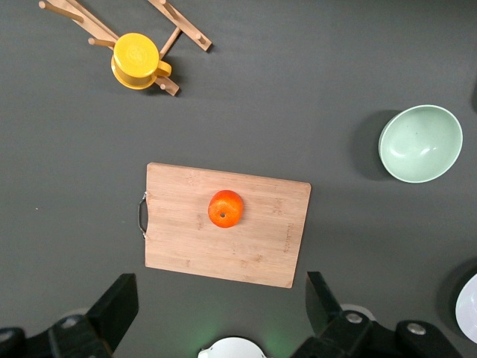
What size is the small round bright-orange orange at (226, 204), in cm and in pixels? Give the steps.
Real span ~ 7.1 cm
Edges: (226, 190), (226, 227)
Span in pixels = 227 - 190 = 37 px
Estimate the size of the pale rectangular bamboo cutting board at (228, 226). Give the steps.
Real span ~ 32.7 cm
Edges: (147, 215), (302, 236)
Span in pixels = sqrt((302 - 147)**2 + (236 - 215)**2) = 156 px
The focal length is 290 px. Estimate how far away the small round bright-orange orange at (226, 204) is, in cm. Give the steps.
Depth = focal length * real span / span in pixels = 290 * 7.1 / 37 = 55.6 cm
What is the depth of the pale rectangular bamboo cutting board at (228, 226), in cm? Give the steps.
Depth = focal length * real span / span in pixels = 290 * 32.7 / 156 = 60.8 cm
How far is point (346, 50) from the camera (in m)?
0.512
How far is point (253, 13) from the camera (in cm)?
50.9
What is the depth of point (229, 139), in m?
0.571
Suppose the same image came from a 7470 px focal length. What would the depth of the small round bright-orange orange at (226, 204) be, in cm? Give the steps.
Depth = focal length * real span / span in pixels = 7470 * 7.1 / 37 = 1433.4 cm
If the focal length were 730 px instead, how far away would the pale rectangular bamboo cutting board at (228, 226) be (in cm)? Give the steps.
Depth = focal length * real span / span in pixels = 730 * 32.7 / 156 = 153.0 cm
